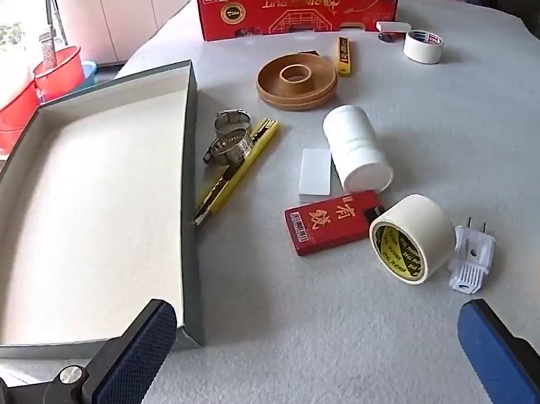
will need to grip the round brown dish at column 295, row 82, how wide is it
=> 3.5 inches
What's the camera's distance to the red cardboard box at column 237, row 3?
=> 16.3 inches
